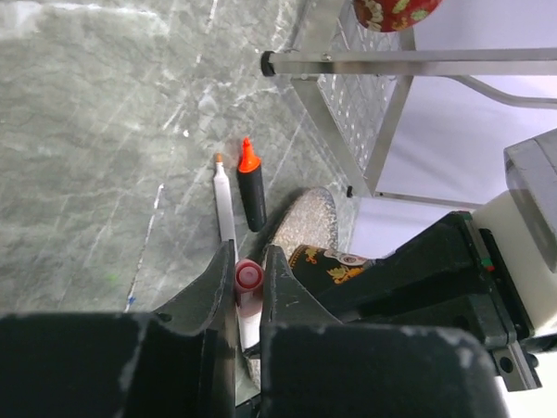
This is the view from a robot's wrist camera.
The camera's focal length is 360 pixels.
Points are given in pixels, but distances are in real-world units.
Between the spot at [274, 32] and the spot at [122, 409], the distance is 37.2 centimeters.
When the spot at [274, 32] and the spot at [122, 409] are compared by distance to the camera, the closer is the spot at [122, 409].
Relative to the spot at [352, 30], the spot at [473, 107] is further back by 24.9 centimeters.
